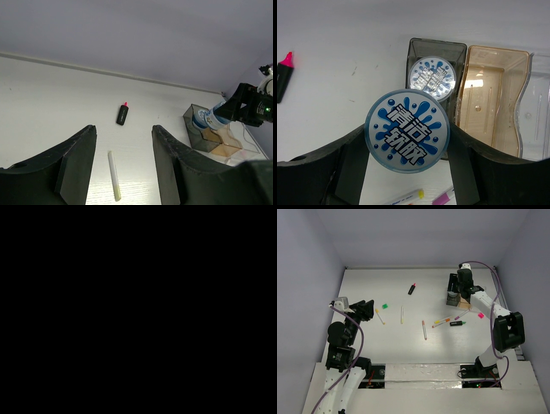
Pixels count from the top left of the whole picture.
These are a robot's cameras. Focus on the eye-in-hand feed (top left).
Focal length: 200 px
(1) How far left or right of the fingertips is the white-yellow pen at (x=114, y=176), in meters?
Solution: Left 0.034 metres.
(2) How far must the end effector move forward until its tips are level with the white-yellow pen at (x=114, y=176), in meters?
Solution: Around 0.086 metres.
